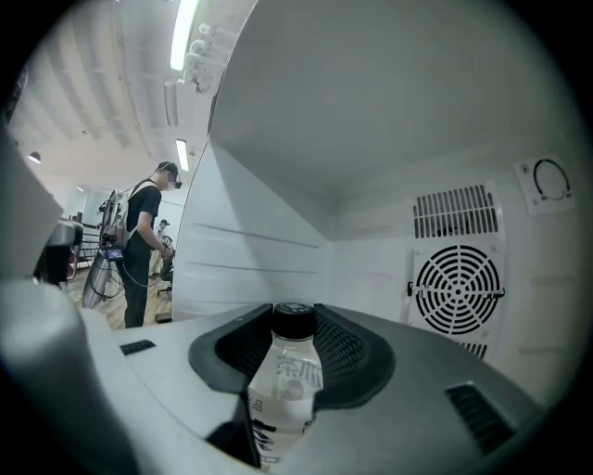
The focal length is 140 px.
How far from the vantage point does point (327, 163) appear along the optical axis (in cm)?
15.1

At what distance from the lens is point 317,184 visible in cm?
19.5

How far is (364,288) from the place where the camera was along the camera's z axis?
0.172 meters

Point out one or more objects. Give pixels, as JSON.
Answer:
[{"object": "bottle", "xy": [289, 380]}, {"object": "round fan grille", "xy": [459, 286]}]

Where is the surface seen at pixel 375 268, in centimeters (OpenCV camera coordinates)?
(10.5, 4.1, 16.5)

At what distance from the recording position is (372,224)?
179mm

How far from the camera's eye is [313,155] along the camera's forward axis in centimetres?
14.2

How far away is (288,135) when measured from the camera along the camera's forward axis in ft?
0.398

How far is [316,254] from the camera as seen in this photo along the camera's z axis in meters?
0.211

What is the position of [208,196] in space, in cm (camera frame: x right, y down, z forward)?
(-9.7, -4.6, 13.8)

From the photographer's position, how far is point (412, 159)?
4.29 inches

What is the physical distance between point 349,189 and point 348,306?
174mm

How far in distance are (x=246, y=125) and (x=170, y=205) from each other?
4702 millimetres

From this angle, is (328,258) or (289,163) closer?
(289,163)

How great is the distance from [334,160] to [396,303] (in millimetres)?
182

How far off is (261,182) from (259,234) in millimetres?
68

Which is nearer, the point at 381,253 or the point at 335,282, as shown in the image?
the point at 381,253
